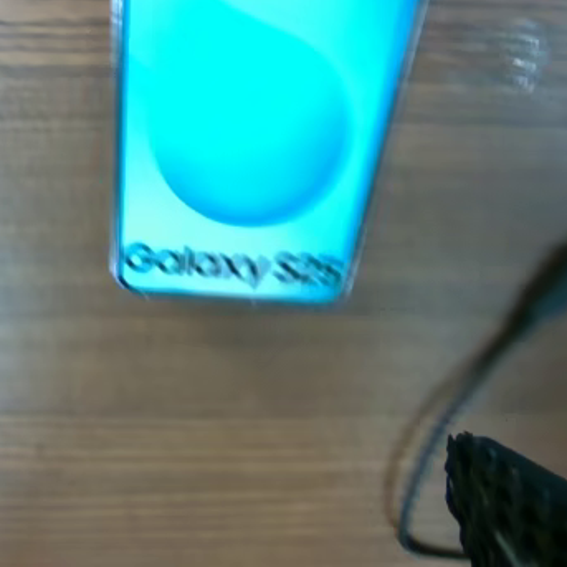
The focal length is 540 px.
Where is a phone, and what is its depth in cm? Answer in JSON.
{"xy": [265, 53], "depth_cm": 13.0}
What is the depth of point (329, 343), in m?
0.186
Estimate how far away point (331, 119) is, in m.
0.139
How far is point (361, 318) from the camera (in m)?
0.181
